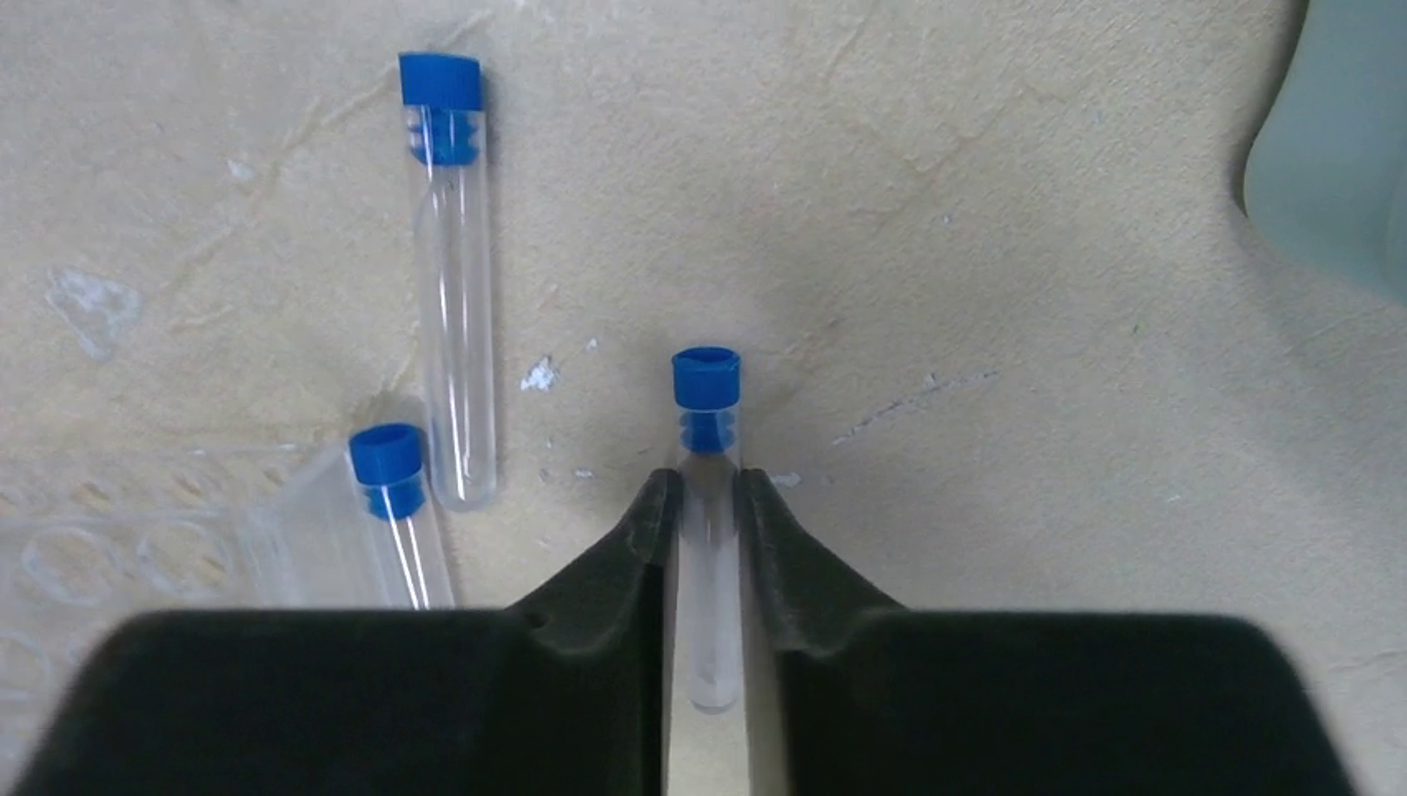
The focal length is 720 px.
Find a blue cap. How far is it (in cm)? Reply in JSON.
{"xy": [384, 448], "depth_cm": 13.7}
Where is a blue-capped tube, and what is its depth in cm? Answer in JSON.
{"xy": [442, 83], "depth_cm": 11.6}
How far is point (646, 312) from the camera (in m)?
0.140
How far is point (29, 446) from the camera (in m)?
0.146
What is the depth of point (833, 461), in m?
0.152
